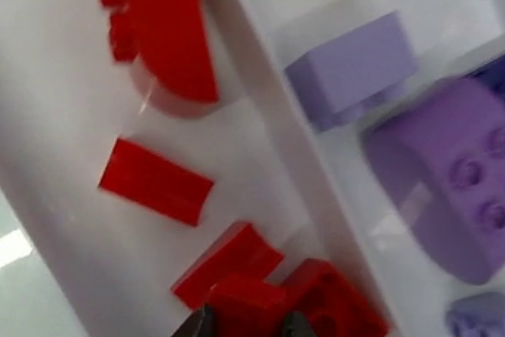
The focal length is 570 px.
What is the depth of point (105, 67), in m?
0.17
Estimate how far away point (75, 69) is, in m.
0.17
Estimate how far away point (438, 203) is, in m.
0.18
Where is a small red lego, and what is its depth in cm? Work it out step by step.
Location: (139, 175)
Edges: (108, 161), (203, 201)
Apparent size = √((203 − 108)² + (201 − 161)²) = 103 px
Physical size ≈ 3.1 cm
Distance = focal length × physical size / apparent size = 570 × 3.1 / 103 = 17.2 cm
